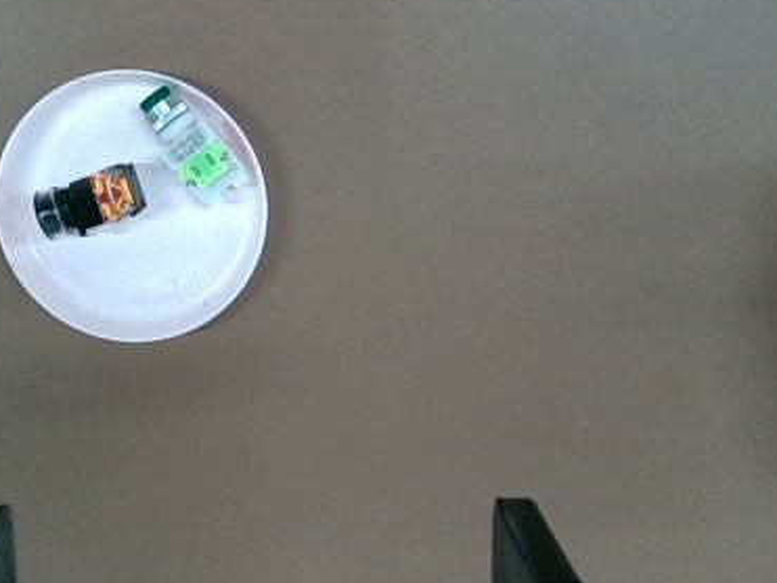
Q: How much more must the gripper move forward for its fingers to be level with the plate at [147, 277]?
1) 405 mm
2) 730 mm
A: 1) 405 mm
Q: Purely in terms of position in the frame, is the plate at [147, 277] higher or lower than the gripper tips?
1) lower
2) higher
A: 2) higher
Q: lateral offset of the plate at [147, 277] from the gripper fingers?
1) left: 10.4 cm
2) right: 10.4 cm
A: 1) left: 10.4 cm
